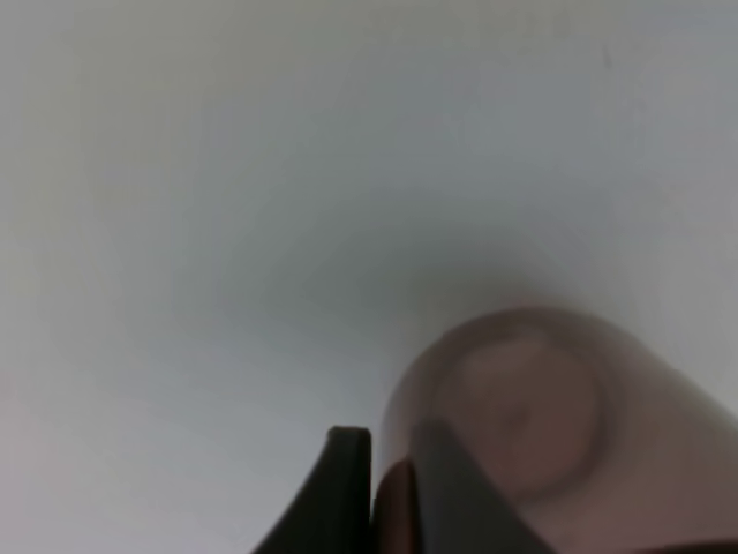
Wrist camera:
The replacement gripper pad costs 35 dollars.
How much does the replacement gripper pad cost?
It costs 35 dollars.
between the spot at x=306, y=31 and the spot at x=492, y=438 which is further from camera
The spot at x=492, y=438
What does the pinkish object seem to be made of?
It seems to be made of plastic.
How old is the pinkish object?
I can't tell its age from the photo.
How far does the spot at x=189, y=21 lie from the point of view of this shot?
0.136 metres
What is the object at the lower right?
It looks like a cup with its round base showing, though it's blurry.
